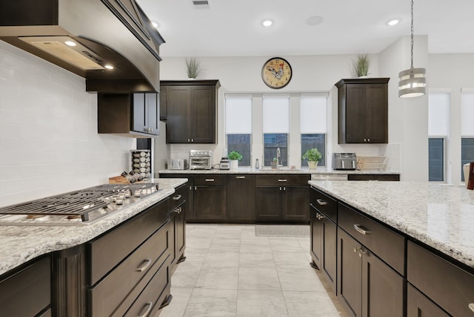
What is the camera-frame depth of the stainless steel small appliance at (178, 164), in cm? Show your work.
Edge pixels: (167, 164), (187, 164)
Physical span across the view ≈ 37.9 cm
Span in the image = 187 - 167 = 20 px
Focal length ≈ 240 px
Distance = focal length × physical span / span in the image = 240 × 37.9 / 20 = 454.8 cm
